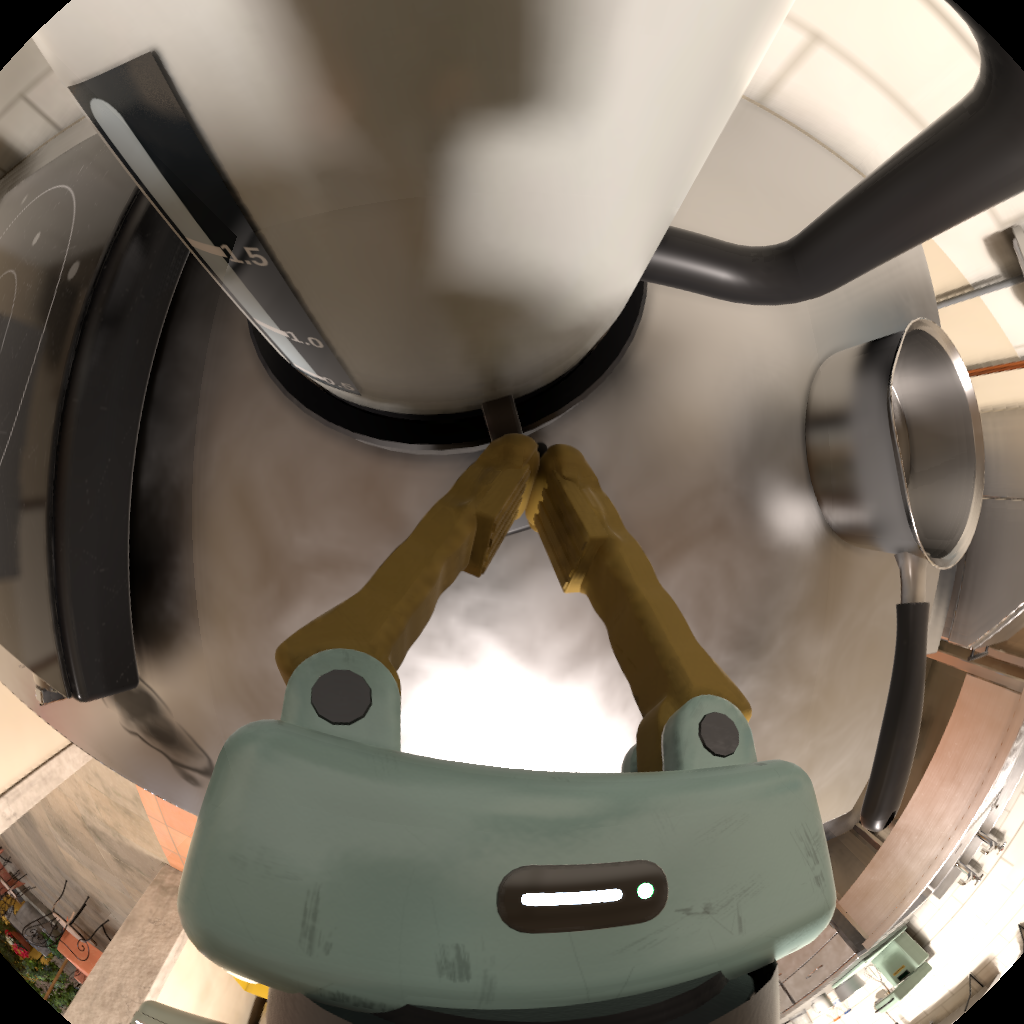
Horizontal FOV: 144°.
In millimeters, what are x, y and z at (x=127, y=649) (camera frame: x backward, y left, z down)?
(-141, 207, 74)

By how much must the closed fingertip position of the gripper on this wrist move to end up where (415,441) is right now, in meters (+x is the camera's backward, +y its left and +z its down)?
(-0.012, 0.043, -0.014)

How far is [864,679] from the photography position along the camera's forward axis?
0.208 meters

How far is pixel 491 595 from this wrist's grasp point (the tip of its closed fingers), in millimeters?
66

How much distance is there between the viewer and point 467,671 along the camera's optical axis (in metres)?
0.177

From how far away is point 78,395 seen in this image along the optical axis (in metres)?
0.096

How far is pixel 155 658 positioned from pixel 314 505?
14.6 cm

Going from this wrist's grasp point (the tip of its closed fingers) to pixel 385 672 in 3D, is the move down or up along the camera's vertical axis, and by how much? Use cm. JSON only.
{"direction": "down", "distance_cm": 3.7}

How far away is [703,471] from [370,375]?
156 mm

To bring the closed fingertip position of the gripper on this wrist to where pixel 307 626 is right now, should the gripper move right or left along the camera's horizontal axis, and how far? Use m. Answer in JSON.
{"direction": "left", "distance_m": 0.042}

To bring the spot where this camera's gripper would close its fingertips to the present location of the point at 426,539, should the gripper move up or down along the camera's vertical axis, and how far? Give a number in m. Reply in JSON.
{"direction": "down", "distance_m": 0.018}

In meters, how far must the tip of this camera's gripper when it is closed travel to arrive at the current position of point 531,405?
0.036

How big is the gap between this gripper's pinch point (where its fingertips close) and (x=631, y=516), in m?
0.067

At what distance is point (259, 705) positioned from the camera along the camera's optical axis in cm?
16.7

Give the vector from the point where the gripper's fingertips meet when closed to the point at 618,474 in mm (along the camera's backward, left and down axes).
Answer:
(-43, -41, -4)

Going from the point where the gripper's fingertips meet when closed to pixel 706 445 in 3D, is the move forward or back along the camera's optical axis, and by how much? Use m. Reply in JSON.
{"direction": "forward", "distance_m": 0.047}

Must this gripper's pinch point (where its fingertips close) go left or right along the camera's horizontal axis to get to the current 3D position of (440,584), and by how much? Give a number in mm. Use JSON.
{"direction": "left", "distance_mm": 23}

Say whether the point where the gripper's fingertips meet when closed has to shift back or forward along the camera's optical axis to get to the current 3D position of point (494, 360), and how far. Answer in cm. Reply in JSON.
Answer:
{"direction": "back", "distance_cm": 3.7}

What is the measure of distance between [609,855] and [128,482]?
0.237 m

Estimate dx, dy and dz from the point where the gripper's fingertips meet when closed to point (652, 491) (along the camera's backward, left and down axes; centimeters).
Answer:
(-4.5, -5.8, 0.3)
